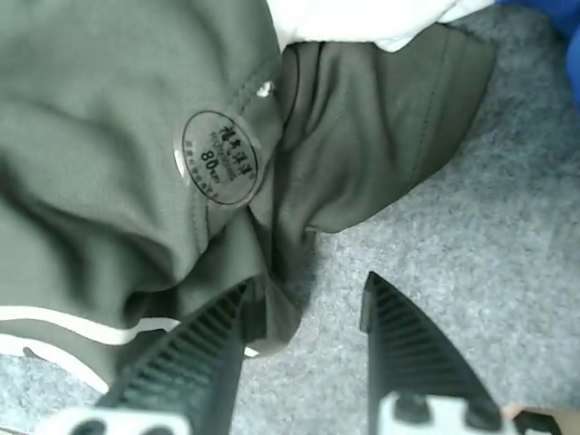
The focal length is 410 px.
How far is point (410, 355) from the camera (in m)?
0.09
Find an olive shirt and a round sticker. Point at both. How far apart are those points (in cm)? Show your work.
Olive shirt: at (119, 136), depth: about 12.2 cm
Round sticker: at (216, 159), depth: about 12.7 cm
Gap in the image plane: about 2.9 cm
Depth gap = 12.7 - 12.2 = 0.5 cm
Total distance = sqrt(gap in the image plane^2 + depth gap^2) = sqrt(2.9^2 + 0.5^2) = 2.9 cm
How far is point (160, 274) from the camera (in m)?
0.14
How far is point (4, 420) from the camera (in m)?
0.25
